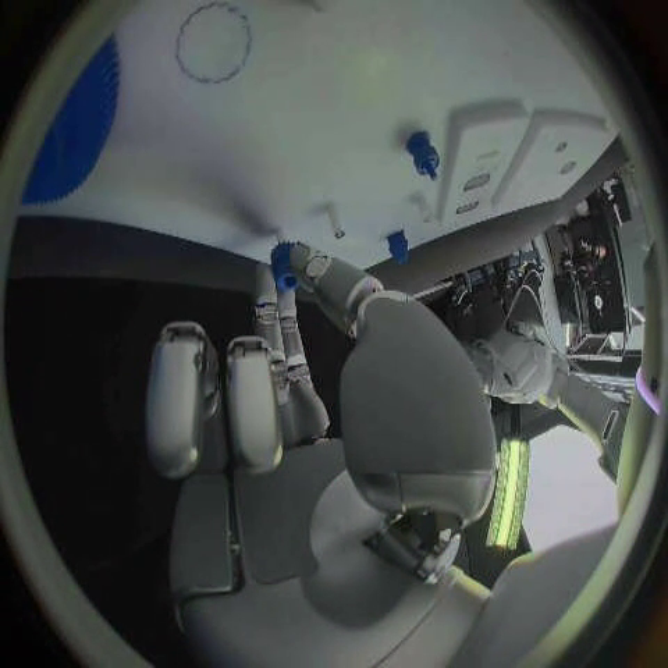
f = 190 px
farther of the spot at (311,137) and the spot at (469,205): the spot at (469,205)
measured depth of the spot at (447,178): 10.4cm
farther from camera (the spot at (284,203) vs the spot at (237,192)): the spot at (284,203)
the spot at (377,180) camera depth: 10.7cm
distance from camera to the spot at (308,123): 6.2cm
